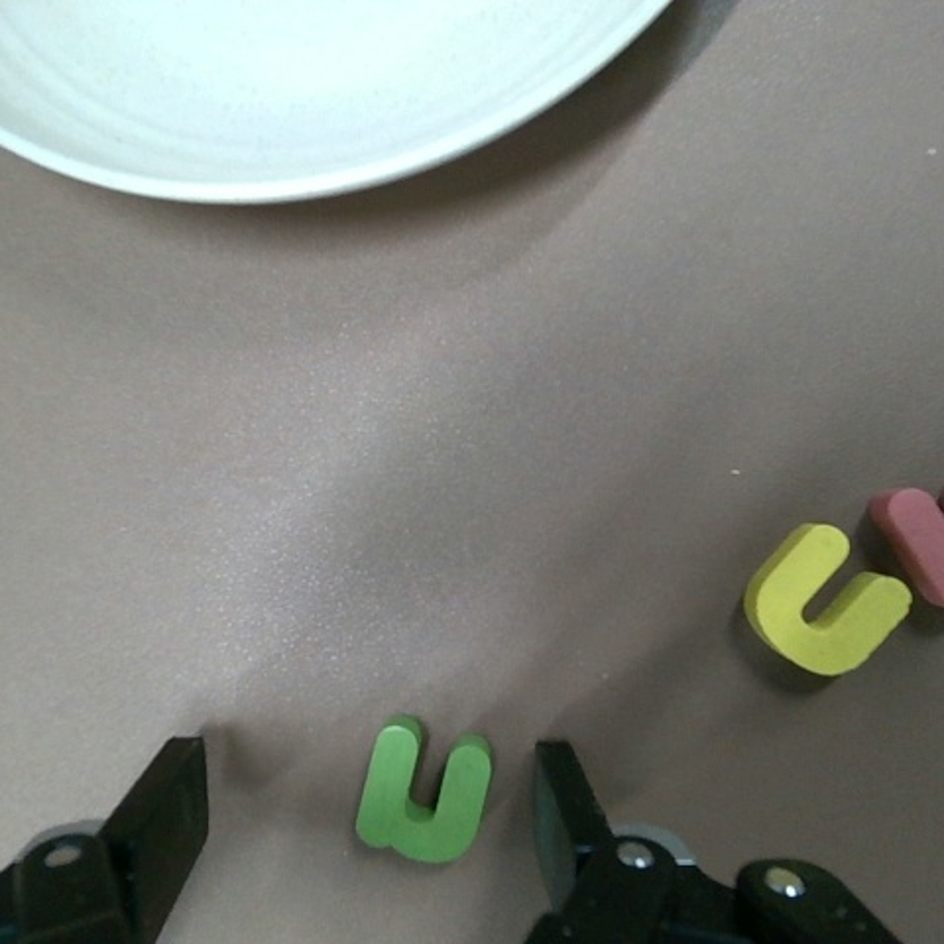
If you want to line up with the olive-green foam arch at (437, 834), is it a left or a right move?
Right.

